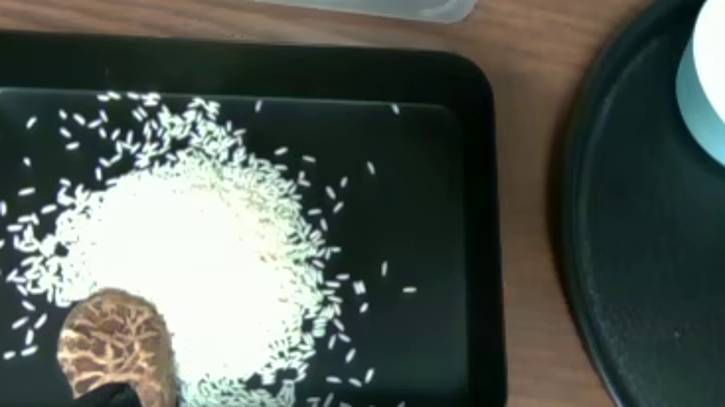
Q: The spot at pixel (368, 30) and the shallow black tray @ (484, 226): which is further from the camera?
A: the spot at pixel (368, 30)
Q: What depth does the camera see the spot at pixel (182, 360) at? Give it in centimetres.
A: 30.6 cm
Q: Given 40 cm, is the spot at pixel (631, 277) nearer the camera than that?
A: yes
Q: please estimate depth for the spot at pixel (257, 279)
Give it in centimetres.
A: 31.8 cm
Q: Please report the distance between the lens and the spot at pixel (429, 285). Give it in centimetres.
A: 31.9 cm
